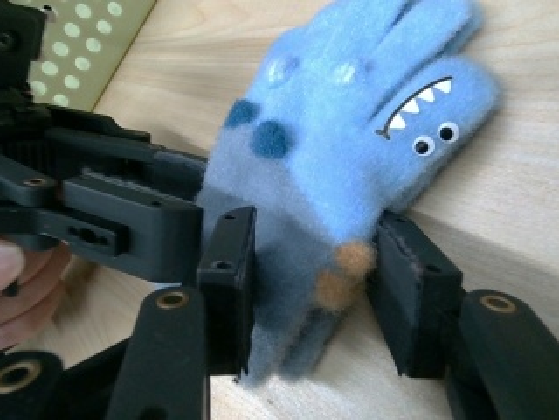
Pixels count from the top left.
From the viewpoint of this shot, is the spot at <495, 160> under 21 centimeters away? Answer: yep
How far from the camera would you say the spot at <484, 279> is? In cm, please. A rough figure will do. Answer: Its depth is about 9 centimeters.
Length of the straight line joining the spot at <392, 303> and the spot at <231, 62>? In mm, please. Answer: ~158 millimeters
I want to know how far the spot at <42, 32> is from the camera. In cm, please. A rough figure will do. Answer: Somewhere near 15 centimeters.
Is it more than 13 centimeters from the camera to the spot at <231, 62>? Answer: yep
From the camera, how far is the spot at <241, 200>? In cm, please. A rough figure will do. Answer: Estimated at 12 centimeters.
